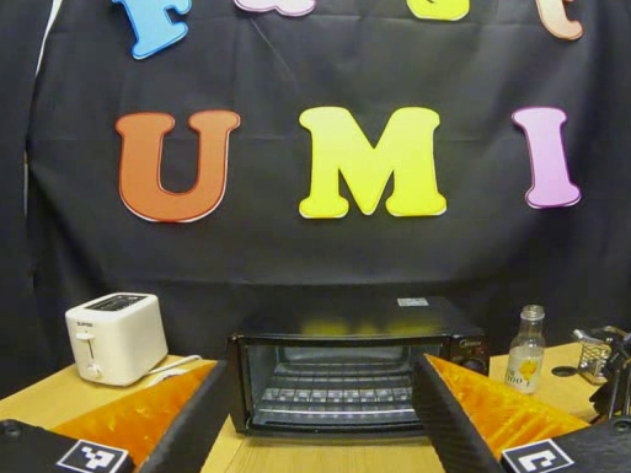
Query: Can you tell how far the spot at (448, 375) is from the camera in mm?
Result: 128
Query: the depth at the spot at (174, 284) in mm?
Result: 829
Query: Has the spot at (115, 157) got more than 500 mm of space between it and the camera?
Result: Yes
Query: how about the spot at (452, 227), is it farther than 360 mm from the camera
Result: Yes
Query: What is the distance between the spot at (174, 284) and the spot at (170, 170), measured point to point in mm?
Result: 287
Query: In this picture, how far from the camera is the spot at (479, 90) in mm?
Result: 796
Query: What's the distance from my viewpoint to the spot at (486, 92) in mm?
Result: 793
